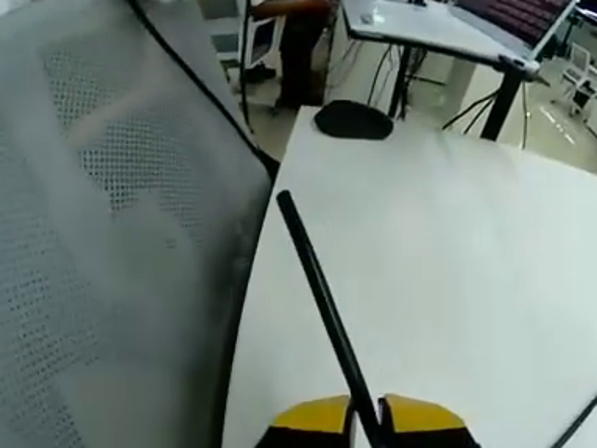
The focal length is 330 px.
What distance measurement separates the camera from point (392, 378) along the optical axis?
0.197m

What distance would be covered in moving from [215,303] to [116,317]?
0.090m

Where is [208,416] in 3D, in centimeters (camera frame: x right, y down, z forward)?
(-6.9, 12.6, 19.2)

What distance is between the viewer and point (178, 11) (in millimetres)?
206

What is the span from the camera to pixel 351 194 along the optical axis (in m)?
0.332

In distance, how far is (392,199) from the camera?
330 mm

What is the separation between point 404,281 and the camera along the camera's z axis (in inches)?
10.05

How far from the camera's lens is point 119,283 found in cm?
17.2

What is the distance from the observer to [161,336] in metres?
0.190

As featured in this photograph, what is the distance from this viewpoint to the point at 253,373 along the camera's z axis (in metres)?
0.200

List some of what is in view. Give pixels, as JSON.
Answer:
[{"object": "cable", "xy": [326, 306]}]

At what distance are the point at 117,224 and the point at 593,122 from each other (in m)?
4.393

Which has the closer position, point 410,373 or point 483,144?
point 410,373

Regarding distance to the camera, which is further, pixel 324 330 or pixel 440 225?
pixel 440 225

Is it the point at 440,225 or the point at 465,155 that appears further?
the point at 465,155

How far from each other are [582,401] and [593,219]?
30.6 centimetres

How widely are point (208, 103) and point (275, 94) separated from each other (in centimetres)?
217.8

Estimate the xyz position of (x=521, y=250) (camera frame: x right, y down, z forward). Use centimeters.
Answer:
(23.0, 2.5, 28.5)
